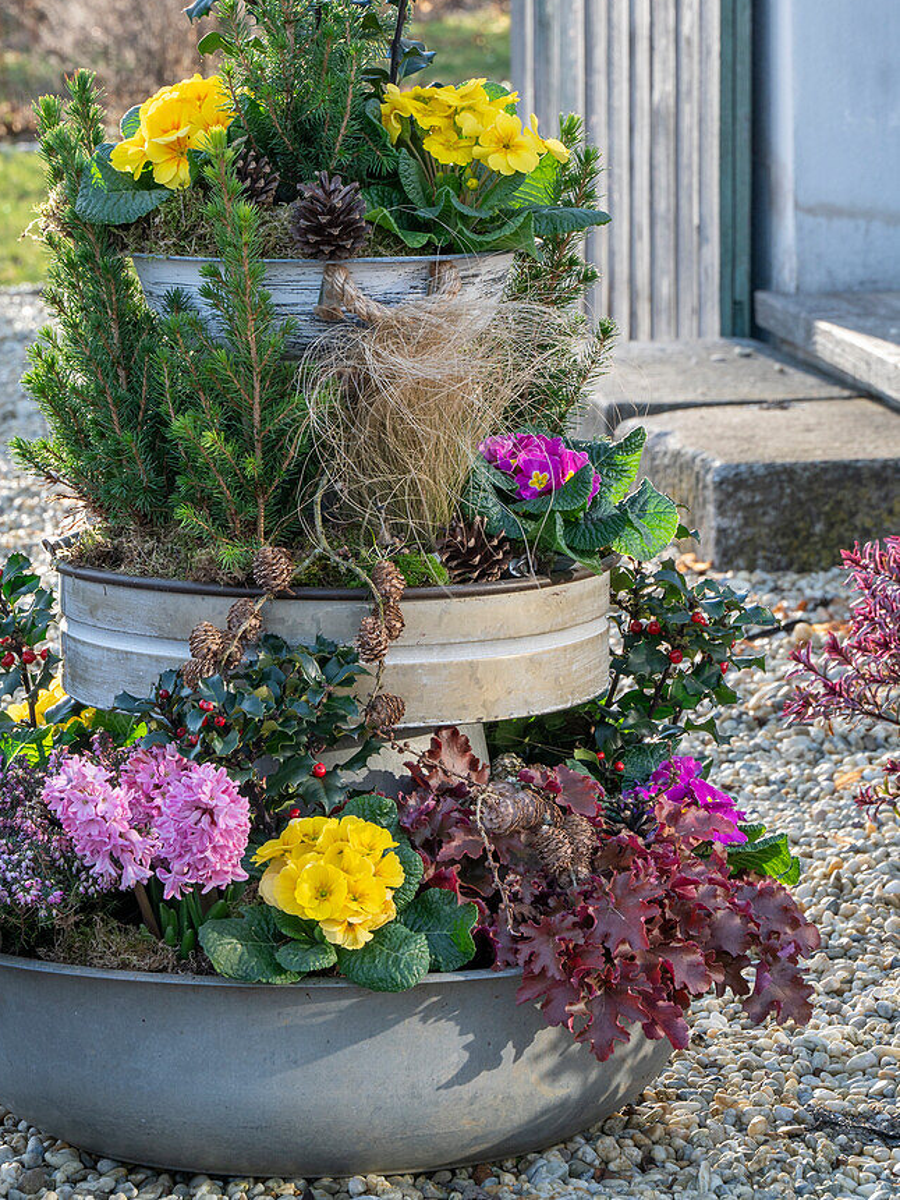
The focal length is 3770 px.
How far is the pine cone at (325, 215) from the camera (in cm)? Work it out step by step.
Endpoints: (326, 171), (326, 259)
Real size: about 6.4 cm
Apparent size = 259 - 171 = 88 px
Distance from the camera = focal length * real size / apparent size = 3770 * 6.4 / 88 = 274.2 cm
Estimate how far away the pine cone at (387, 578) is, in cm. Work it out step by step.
Endpoints: (389, 560), (389, 601)
Real size: about 2.9 cm
Apparent size = 601 - 560 = 41 px
Distance from the camera = focal length * real size / apparent size = 3770 * 2.9 / 41 = 266.7 cm
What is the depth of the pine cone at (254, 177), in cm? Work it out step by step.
Endpoints: (256, 151), (256, 206)
Real size: about 4.1 cm
Apparent size = 206 - 151 = 55 px
Distance from the camera = focal length * real size / apparent size = 3770 * 4.1 / 55 = 281.0 cm
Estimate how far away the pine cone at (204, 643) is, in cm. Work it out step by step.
Endpoints: (205, 621), (205, 671)
Real size: about 3.6 cm
Apparent size = 671 - 621 = 50 px
Distance from the camera = focal length * real size / apparent size = 3770 * 3.6 / 50 = 271.4 cm
